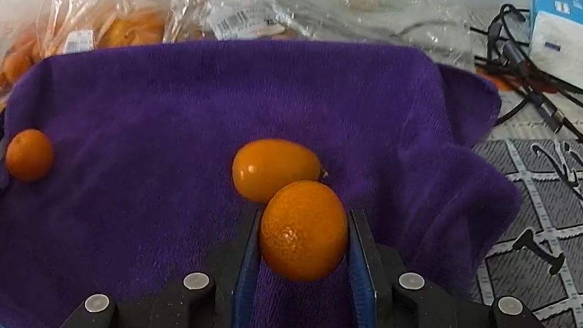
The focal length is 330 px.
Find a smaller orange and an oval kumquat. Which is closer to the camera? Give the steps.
Smaller orange: at (303, 231), depth: about 10.1 cm
Oval kumquat: at (275, 169), depth: about 14.8 cm
Compare the depths: 10.1 < 14.8
Answer: smaller orange
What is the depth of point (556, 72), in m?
0.23
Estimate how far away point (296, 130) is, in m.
0.20
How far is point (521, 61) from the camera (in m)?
0.21
